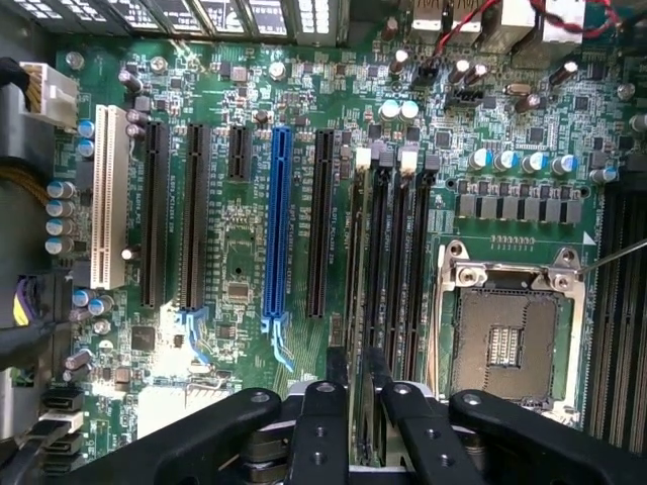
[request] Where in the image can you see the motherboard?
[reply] (238, 254)
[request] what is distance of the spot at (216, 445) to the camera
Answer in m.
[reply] 0.084m
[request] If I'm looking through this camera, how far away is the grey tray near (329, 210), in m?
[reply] I can't tell, because I don't see any grey tray.
